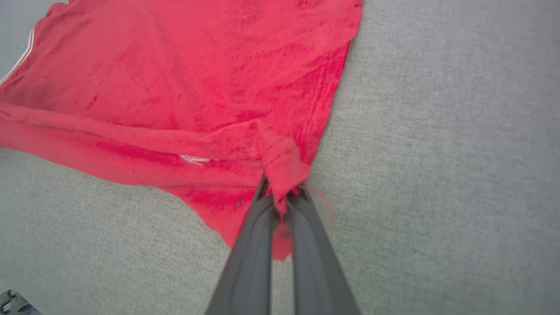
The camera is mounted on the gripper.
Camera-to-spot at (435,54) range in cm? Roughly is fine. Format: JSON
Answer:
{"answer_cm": 18}
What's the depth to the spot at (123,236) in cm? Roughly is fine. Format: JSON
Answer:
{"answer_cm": 17}
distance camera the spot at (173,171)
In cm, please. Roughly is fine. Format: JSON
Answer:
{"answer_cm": 17}
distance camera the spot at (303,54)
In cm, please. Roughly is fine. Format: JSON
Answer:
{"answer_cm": 19}
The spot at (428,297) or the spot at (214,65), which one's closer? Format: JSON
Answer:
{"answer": "spot at (428,297)"}
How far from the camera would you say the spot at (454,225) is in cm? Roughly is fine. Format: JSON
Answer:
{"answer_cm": 13}
